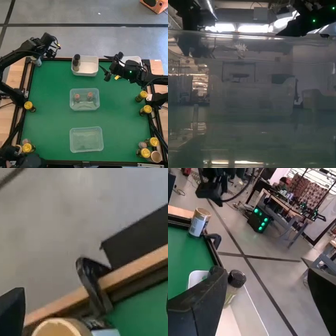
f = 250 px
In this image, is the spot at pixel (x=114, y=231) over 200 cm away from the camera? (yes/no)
No
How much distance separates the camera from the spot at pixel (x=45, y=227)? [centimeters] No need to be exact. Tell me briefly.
I'd say 150 cm.
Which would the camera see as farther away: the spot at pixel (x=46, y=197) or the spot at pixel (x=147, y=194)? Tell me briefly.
The spot at pixel (x=46, y=197) is farther.
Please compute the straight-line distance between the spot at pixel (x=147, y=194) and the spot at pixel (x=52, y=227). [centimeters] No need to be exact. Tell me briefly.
They're about 56 cm apart.
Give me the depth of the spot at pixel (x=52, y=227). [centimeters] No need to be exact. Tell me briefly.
About 147 cm.
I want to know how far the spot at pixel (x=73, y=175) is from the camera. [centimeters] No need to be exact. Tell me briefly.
Roughly 148 cm.
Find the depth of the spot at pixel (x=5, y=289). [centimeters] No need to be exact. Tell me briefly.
154 cm from the camera.
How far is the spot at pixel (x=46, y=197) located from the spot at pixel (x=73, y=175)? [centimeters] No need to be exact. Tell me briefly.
I'd say 22 cm.
